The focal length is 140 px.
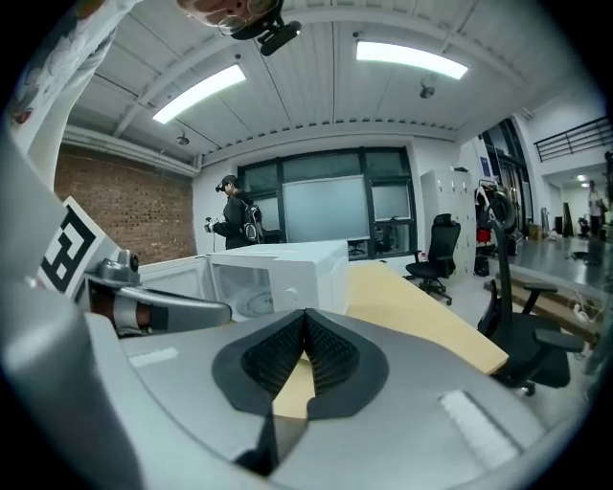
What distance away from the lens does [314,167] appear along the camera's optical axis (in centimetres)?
262.1

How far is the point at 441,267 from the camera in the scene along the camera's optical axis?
143.1cm

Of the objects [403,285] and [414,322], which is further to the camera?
[403,285]

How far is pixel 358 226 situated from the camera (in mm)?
2599

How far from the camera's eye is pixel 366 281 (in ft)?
2.398

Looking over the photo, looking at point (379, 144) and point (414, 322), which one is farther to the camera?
point (379, 144)

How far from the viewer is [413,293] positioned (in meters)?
0.520

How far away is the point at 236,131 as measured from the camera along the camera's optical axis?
1.978 metres

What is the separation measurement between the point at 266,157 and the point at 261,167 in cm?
23.5

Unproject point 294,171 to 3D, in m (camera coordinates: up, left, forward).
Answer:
(1.365, 0.250, 2.683)

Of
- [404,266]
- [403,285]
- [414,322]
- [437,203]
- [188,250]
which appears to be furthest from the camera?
[188,250]

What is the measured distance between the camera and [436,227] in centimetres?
159.7

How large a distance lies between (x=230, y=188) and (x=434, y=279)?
108.50 inches

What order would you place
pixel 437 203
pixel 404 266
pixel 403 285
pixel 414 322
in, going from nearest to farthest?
pixel 414 322
pixel 403 285
pixel 437 203
pixel 404 266

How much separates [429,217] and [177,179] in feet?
15.474

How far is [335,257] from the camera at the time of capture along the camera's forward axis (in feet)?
1.137

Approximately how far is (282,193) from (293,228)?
709 mm

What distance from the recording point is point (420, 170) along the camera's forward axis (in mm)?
2016

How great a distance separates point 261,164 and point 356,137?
1.894 m

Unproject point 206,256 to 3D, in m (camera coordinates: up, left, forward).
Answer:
(-0.055, 0.348, 0.440)

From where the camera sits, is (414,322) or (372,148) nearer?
(414,322)

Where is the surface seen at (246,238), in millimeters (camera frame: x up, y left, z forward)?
(26, 678, 1550)

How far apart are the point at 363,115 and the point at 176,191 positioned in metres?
3.735
